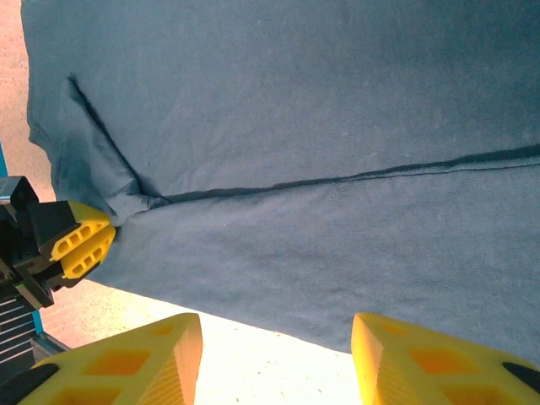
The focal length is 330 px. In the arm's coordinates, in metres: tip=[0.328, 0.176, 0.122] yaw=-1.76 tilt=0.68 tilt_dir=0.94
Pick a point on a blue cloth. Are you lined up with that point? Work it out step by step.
Blue cloth: at (302, 164)
Spot straight below the gripper: (395, 238)
Error right in the picture ≈ -0.059 m
Error up in the picture ≈ 0.038 m
Picture right, in the arm's axes = (cos(yaw), sin(yaw)) = (cos(-1.76), sin(-1.76)) = (-0.188, -0.982)
Picture up, in the arm's axes = (-sin(yaw), cos(yaw)) = (0.982, -0.188)
Move = error right × picture right + error up × picture up = -0.059 × (-0.188, -0.982) + 0.038 × (0.982, -0.188) = (0.048, 0.051) m
Goal = tip + move = (0.328, 0.176) + (0.048, 0.051) = (0.376, 0.227) m
Length of the move = √(0.048² + 0.051²) = 0.070 m
Lined up (within 0.02 m)? 0.070 ≥ 0.02, so no
